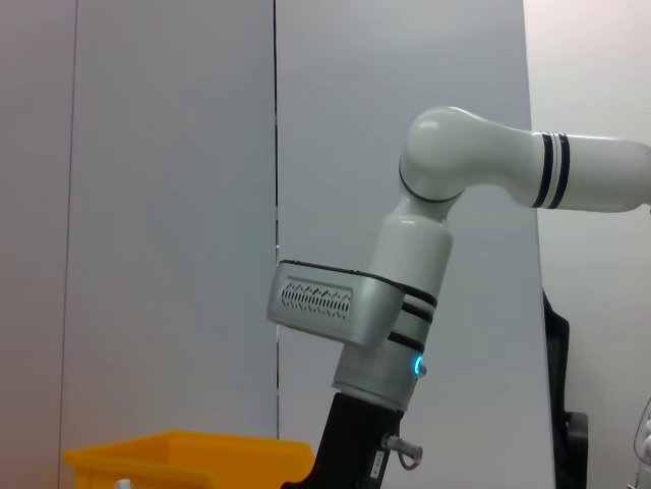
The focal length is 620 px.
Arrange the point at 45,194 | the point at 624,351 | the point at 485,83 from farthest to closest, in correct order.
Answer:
the point at 624,351
the point at 485,83
the point at 45,194

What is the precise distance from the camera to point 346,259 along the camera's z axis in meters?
0.96

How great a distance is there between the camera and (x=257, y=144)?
1001 mm

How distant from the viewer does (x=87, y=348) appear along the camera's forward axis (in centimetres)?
66.8

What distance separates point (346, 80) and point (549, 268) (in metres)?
1.73

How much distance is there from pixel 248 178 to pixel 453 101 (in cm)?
33.2

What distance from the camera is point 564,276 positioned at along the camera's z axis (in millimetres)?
2438

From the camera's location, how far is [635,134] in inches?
92.65

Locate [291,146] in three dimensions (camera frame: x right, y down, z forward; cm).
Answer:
(-4.6, -16.9, 103.2)

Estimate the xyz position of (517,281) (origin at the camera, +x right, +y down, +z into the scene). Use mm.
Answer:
(273, 47, 856)

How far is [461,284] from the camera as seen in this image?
2.907ft

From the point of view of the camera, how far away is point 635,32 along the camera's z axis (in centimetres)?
243.7

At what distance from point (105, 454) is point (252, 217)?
45.1cm

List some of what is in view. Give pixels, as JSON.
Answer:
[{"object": "yellow trash can", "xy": [184, 459]}]

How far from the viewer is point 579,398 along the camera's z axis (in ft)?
7.73

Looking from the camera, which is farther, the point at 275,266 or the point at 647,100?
the point at 647,100

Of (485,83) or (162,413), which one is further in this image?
(485,83)

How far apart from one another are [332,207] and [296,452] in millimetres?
471
